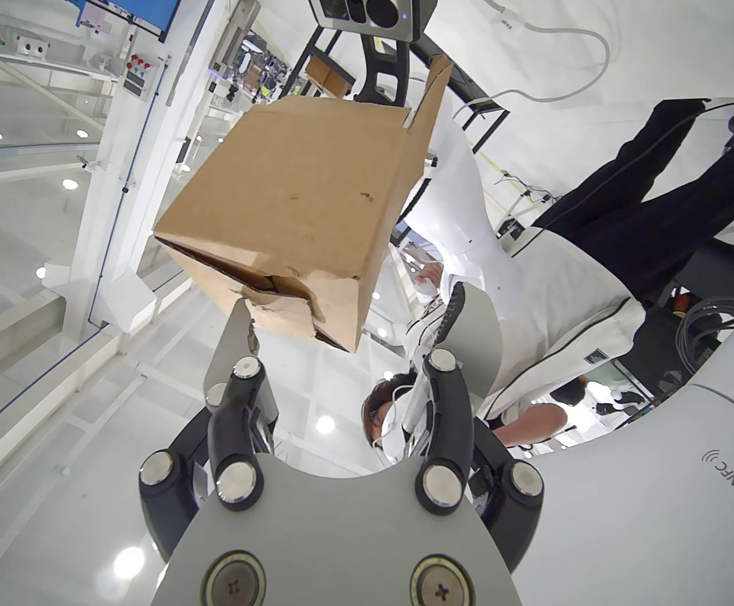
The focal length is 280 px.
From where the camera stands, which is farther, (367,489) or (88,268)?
(88,268)

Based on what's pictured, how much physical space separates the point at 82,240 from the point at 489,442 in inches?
184.17

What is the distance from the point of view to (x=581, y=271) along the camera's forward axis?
0.58 meters

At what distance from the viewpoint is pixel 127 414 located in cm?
325.5

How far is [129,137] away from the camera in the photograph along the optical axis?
10.108 feet

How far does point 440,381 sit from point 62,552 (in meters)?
4.05

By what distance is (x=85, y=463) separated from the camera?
9.017 feet

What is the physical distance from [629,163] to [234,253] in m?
0.86

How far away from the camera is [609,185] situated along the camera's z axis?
22.67 inches

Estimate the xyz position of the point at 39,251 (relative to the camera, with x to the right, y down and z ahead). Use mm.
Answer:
(-3748, -543, 3207)

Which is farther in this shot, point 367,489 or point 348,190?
point 348,190

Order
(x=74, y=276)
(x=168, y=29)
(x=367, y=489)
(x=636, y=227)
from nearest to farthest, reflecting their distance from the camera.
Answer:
1. (x=367, y=489)
2. (x=636, y=227)
3. (x=168, y=29)
4. (x=74, y=276)

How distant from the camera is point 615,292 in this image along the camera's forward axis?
53.0 cm

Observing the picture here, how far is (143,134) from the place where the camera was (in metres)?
3.08

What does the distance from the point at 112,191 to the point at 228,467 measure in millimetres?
4409

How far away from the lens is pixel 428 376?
8.3 cm

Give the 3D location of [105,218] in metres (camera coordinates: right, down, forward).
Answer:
(-2.944, -0.939, 3.296)

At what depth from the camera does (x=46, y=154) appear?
328.3 centimetres

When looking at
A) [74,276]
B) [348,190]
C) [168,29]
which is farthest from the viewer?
[74,276]

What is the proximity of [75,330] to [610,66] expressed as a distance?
5.12 metres

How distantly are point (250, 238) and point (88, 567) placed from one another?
399.8cm

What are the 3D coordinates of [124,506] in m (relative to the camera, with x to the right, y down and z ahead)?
(-2.270, 2.163, 2.691)
